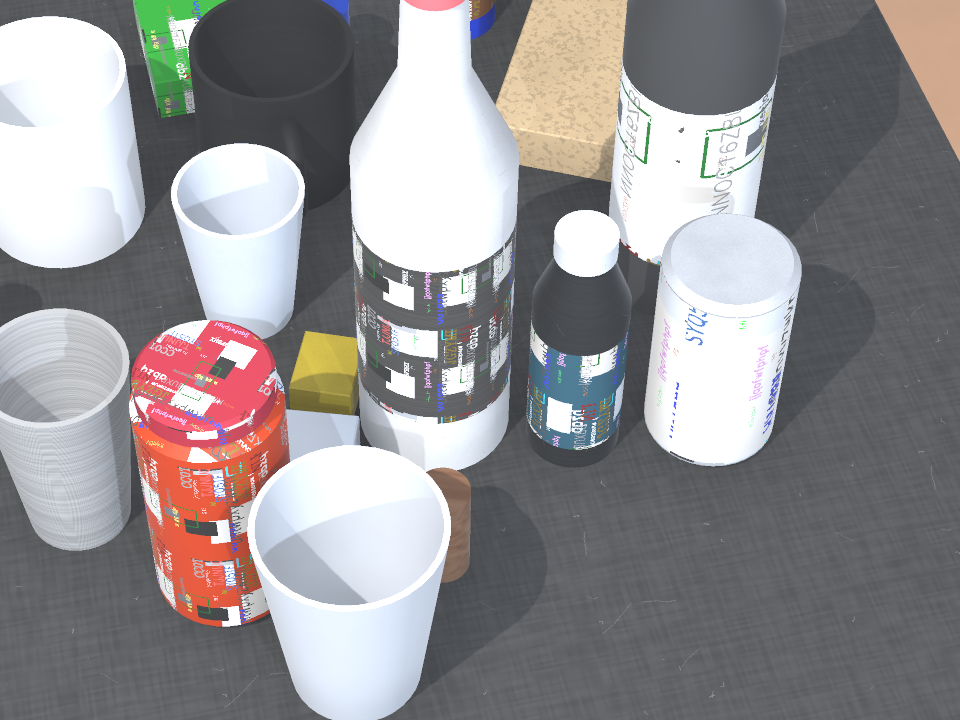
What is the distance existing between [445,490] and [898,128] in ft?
1.316

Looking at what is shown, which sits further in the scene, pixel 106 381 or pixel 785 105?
pixel 785 105

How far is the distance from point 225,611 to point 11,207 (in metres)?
0.269

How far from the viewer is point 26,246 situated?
1193mm

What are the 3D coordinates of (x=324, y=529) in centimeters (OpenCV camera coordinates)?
(-7.1, 7.7, 101.6)

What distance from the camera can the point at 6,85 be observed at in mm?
1199

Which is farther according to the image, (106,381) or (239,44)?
(239,44)

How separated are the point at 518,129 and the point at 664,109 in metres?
0.175

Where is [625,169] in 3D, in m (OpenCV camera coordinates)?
(0.073, -0.096, 1.127)

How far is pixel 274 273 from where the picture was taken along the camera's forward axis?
1.131 m

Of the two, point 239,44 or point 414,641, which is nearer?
point 414,641

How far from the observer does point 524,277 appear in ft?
3.950

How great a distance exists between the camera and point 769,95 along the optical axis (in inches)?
42.80

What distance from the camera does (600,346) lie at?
1052 millimetres

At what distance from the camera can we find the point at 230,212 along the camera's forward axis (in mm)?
1165

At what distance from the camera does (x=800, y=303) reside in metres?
1.195

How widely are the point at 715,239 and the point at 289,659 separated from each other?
28.0 centimetres
